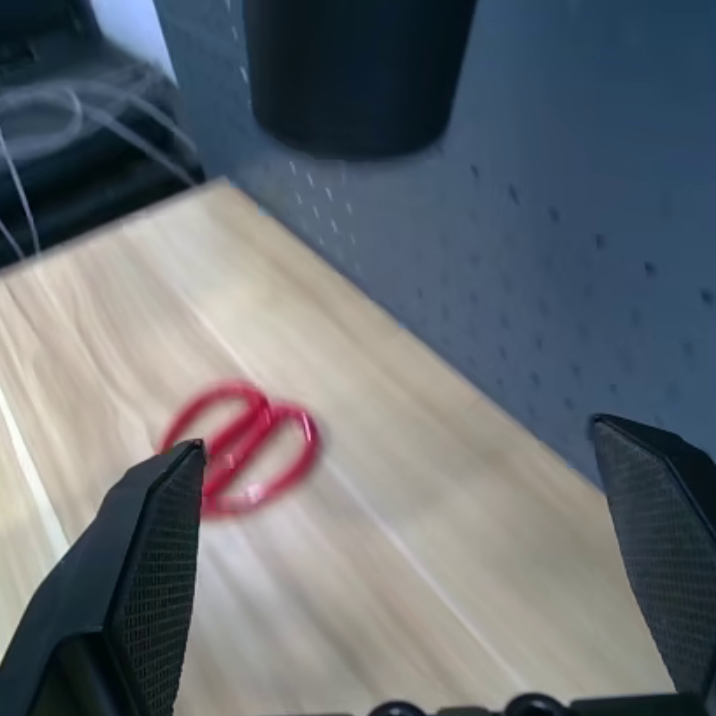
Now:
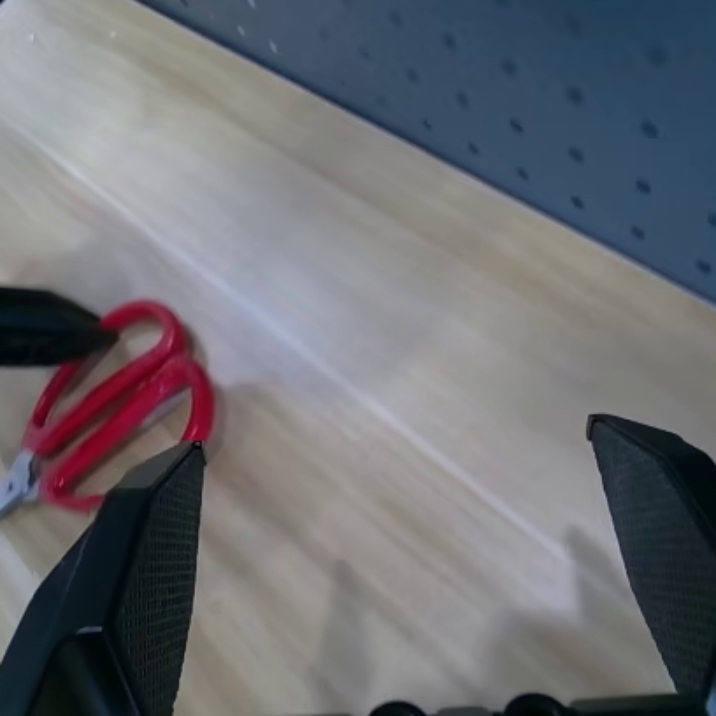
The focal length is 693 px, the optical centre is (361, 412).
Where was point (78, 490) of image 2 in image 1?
hidden
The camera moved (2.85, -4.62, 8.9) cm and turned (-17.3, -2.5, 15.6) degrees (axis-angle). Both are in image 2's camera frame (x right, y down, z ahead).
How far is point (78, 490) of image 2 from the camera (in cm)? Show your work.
Same point in image 1: hidden, so can't triangulate
Depth by eye ≈ 27.5 cm
